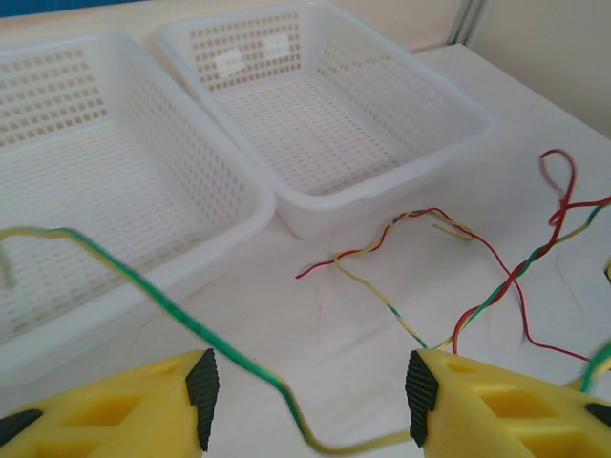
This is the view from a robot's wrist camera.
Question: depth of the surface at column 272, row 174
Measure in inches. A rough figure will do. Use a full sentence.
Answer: The z-distance from the camera to the surface at column 272, row 174 is 12 inches.

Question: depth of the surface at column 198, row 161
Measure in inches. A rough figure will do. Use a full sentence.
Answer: The z-distance from the camera to the surface at column 198, row 161 is 14 inches.

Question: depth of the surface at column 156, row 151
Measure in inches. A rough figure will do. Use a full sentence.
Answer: The z-distance from the camera to the surface at column 156, row 151 is 17 inches.

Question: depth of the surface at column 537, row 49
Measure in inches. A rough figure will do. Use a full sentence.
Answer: The z-distance from the camera to the surface at column 537, row 49 is 26 inches.

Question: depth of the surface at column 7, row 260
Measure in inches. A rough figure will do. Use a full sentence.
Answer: The z-distance from the camera to the surface at column 7, row 260 is 14 inches.

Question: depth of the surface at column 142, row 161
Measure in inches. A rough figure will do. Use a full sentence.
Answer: The z-distance from the camera to the surface at column 142, row 161 is 17 inches.

